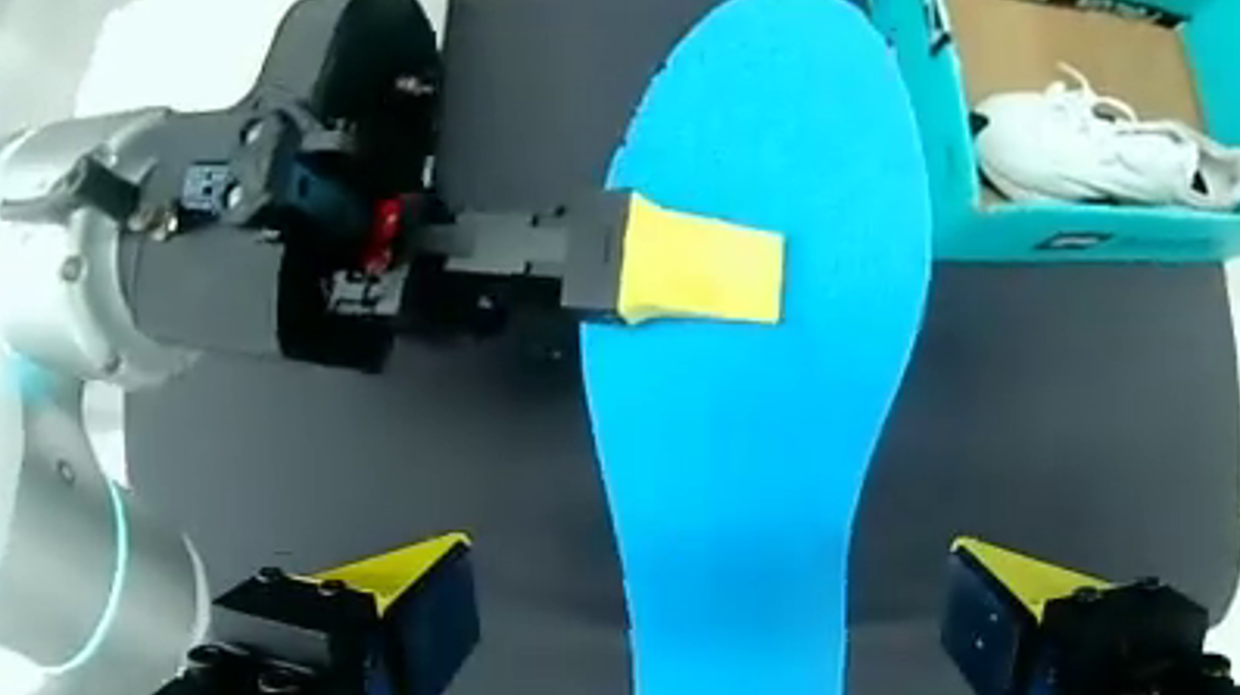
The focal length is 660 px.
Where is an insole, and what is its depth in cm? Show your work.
Position in the image: (743, 425)
Endpoints: (584, 383), (881, 437)
Size in pixels = sqrt((881 - 584)^2 + (437 - 383)^2) = 302 px
Real size ≈ 7.5 cm
Depth = focal length * real size / size in pixels = 660 * 7.5 / 302 = 16.4 cm
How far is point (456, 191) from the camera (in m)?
0.54
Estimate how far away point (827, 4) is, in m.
0.18
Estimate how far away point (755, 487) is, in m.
0.16
